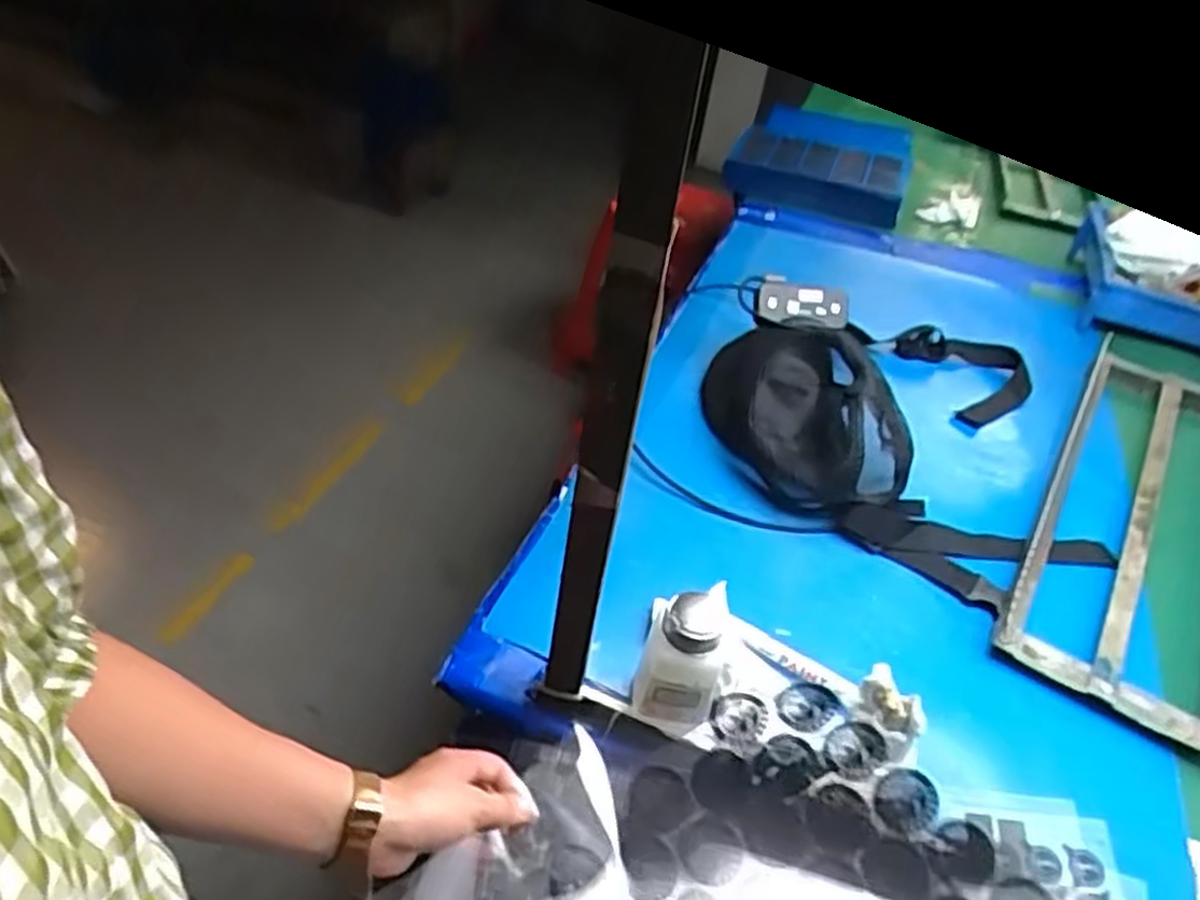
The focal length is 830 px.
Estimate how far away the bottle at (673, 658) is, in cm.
59.3
